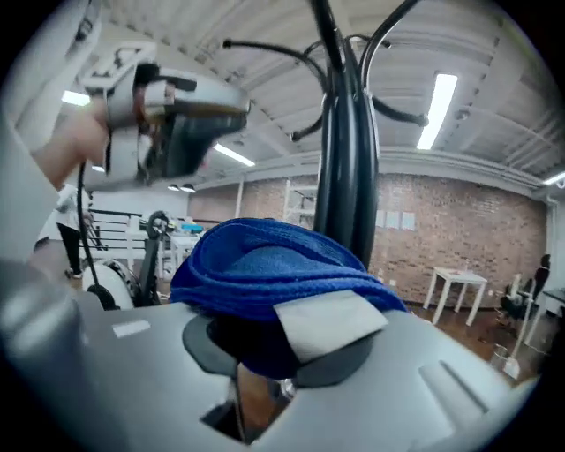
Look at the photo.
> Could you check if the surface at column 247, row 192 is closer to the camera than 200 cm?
No
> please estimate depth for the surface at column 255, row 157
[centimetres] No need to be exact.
Roughly 334 cm from the viewpoint.
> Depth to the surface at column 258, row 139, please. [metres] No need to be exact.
Roughly 2.49 m from the viewpoint.
